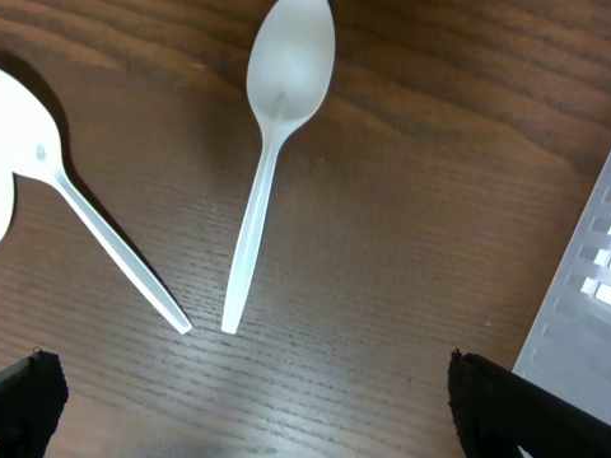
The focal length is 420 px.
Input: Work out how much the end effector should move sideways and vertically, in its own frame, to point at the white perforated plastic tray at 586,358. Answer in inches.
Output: Right by 5.7 in, down by 2.1 in
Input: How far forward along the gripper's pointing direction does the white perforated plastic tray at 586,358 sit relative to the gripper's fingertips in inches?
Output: 2.5 in
